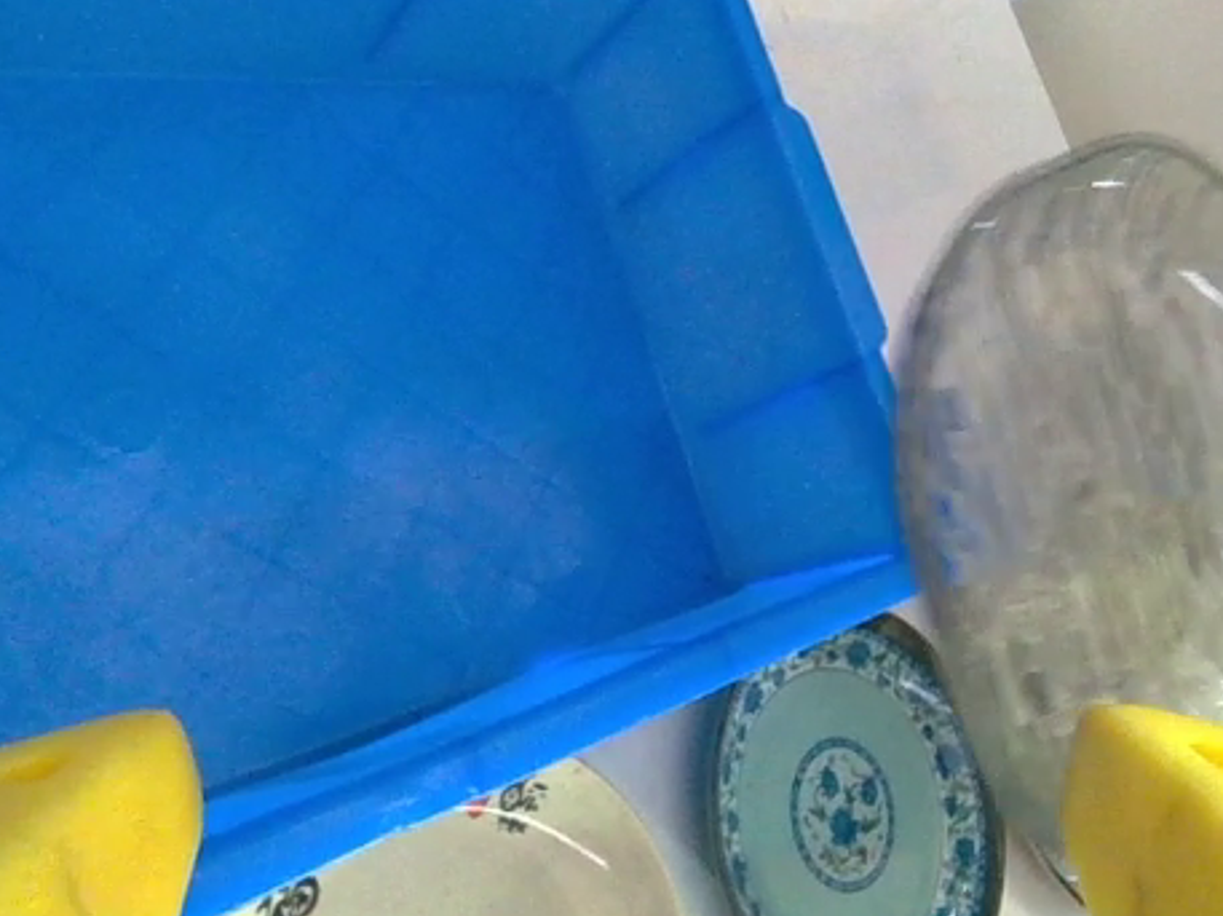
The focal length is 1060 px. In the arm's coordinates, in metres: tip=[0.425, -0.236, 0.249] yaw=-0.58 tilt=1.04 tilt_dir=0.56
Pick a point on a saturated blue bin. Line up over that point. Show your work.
Saturated blue bin: at (322, 330)
Where the gripper would land: (115, 839)
Error right in the picture ≈ 0.034 m
Error up in the picture ≈ 0.150 m
Picture right, in the arm's axes = (cos(yaw), sin(yaw)) = (cos(-0.58), sin(-0.58)) = (0.836, -0.548)
Picture up, in the arm's axes = (-sin(yaw), cos(yaw)) = (0.548, 0.836)
Move = error right · picture right + error up · picture up = 0.034 · (0.836, -0.548) + 0.150 · (0.548, 0.836) = (0.111, 0.107) m
New position = tip + move = (0.425, -0.236) + (0.111, 0.107) = (0.536, -0.129) m
Length of the move = √(0.111² + 0.107²) = 0.154 m
Lined up to begin with (within 0.02 m)? 0.154 ≥ 0.02, so no
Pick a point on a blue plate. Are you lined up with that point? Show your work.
Blue plate: at (857, 834)
Where the gripper would land: (115, 839)
Error right in the picture ≈ 0.262 m
Error up in the picture ≈ 0.007 m
Picture right, in the arm's axes = (cos(yaw), sin(yaw)) = (cos(-0.58), sin(-0.58)) = (0.836, -0.548)
Picture up, in the arm's axes = (-sin(yaw), cos(yaw)) = (0.548, 0.836)
Move = error right · picture right + error up · picture up = 0.262 · (0.836, -0.548) + 0.007 · (0.548, 0.836) = (0.223, -0.138) m
New position = tip + move = (0.425, -0.236) + (0.223, -0.138) = (0.648, -0.374) m
Length of the move = √(0.223² + (-0.138)²) = 0.262 m
Lined up (within 0.02 m)? 0.262 ≥ 0.02, so no
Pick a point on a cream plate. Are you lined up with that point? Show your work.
Cream plate: at (531, 901)
Where the gripper would land: (115, 839)
Error right in the picture ≈ 0.121 m
Error up in the picture ≈ -0.014 m
Picture right, in the arm's axes = (cos(yaw), sin(yaw)) = (cos(-0.58), sin(-0.58)) = (0.836, -0.548)
Picture up, in the arm's axes = (-sin(yaw), cos(yaw)) = (0.548, 0.836)
Move = error right · picture right + error up · picture up = 0.121 · (0.836, -0.548) + (-0.014) · (0.548, 0.836) = (0.093, -0.078) m
New position = tip + move = (0.425, -0.236) + (0.093, -0.078) = (0.518, -0.314) m
Length of the move = √(0.093² + (-0.078)²) = 0.121 m
Lined up (within 0.02 m)? 0.121 ≥ 0.02, so no
